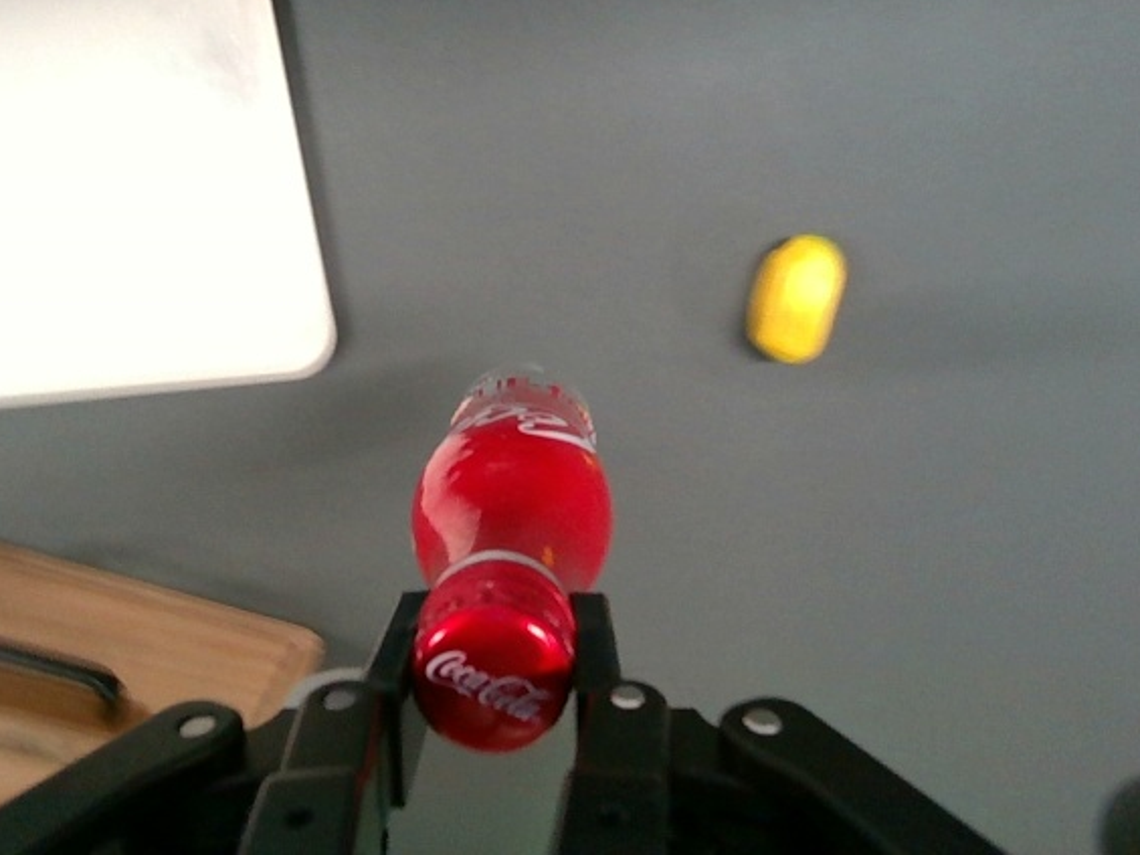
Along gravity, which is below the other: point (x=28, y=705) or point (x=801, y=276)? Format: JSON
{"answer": "point (x=801, y=276)"}
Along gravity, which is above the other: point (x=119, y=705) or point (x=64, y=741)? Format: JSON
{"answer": "point (x=64, y=741)"}
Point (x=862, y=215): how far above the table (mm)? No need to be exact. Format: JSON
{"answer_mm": 0}
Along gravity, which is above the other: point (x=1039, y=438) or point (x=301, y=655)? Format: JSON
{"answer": "point (x=301, y=655)"}
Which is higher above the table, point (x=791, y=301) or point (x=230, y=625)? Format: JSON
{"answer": "point (x=791, y=301)"}
